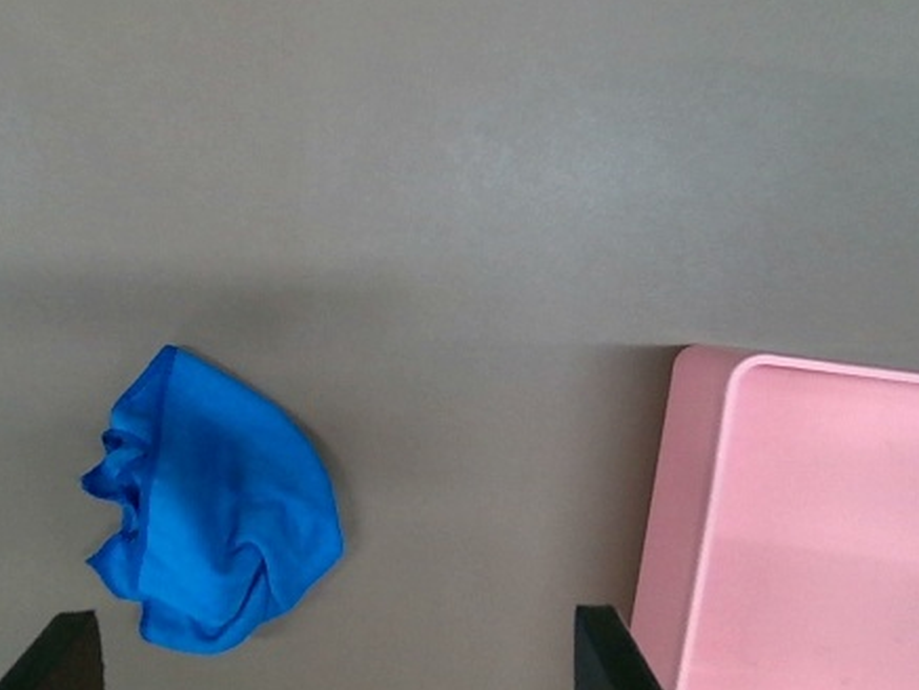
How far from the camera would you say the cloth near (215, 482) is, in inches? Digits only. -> 17.0
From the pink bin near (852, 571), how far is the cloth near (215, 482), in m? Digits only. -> 0.353
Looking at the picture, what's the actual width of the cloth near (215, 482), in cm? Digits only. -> 14.0
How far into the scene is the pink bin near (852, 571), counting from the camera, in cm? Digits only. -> 44.7
